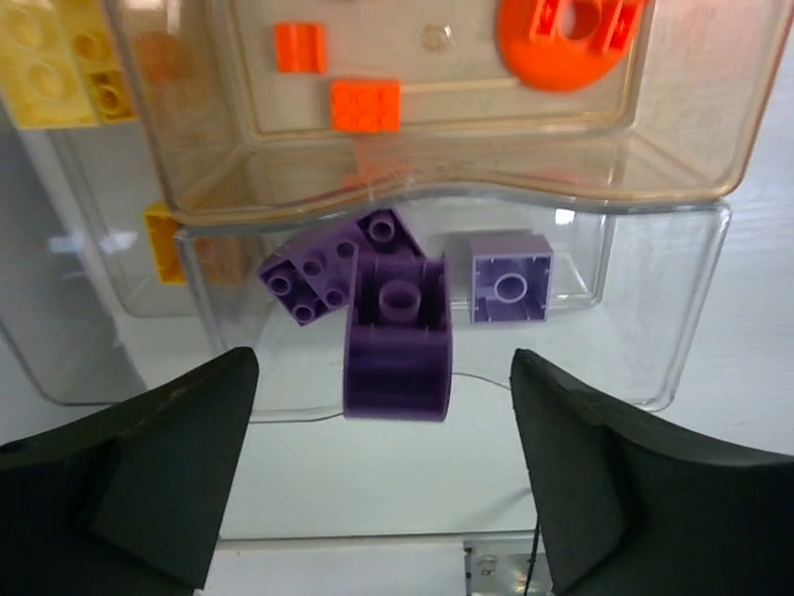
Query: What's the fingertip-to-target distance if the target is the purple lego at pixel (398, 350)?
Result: 7 mm.
